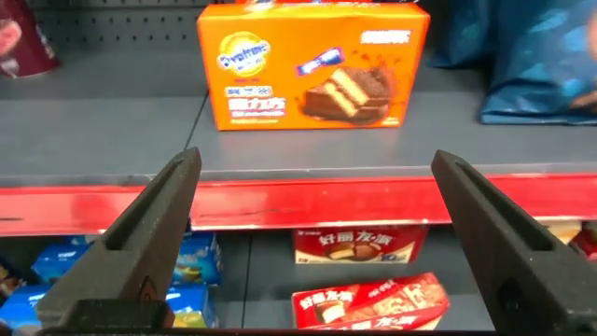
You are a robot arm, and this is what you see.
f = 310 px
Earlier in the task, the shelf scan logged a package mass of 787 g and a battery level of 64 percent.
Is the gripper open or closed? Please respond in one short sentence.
The gripper is open.
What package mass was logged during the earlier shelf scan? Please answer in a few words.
787 g
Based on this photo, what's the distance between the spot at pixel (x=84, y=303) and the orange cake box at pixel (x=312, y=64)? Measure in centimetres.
23.2 centimetres
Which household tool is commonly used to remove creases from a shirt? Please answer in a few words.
A clothes iron
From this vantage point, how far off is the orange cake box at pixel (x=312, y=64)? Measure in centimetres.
25.6 centimetres
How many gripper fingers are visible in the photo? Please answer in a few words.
Two gripper fingers
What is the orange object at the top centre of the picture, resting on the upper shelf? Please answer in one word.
Box
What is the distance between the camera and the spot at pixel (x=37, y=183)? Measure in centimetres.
24.5 centimetres
